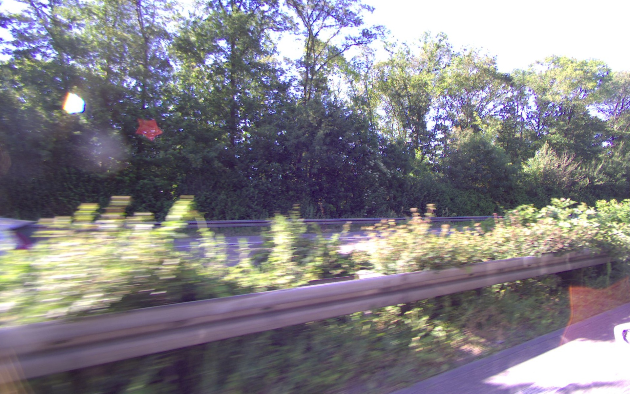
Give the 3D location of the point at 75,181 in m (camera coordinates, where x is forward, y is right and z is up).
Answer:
(15.16, -11.35, 0.79)

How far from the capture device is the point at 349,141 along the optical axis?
22.2m

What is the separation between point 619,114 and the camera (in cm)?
5588

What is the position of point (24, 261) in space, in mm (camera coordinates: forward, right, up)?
(5352, -4856, -982)

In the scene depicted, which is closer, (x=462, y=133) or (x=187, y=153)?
(x=187, y=153)

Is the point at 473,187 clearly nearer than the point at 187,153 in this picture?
No

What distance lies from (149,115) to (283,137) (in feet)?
26.4

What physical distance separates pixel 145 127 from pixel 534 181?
38.8 metres

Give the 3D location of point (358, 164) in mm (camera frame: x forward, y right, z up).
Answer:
(23652, 2974, 2434)

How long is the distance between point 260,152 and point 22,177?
11334mm

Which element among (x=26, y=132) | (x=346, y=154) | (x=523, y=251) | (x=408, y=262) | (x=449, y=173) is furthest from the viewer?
(x=449, y=173)

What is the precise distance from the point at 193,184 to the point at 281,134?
6.72 m

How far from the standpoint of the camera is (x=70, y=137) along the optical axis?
52.8 ft

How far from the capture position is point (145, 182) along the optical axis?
16.8 metres

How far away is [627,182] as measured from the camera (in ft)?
148

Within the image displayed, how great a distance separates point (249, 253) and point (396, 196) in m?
21.3

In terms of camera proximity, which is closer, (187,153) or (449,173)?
(187,153)

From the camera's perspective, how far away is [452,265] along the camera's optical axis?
368cm

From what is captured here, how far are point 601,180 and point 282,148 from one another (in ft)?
155

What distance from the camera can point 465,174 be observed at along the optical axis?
30764mm

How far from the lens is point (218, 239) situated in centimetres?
1375

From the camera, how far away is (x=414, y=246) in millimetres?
3424

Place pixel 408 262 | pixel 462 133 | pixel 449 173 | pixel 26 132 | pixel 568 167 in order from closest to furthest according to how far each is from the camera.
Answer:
1. pixel 408 262
2. pixel 26 132
3. pixel 449 173
4. pixel 462 133
5. pixel 568 167
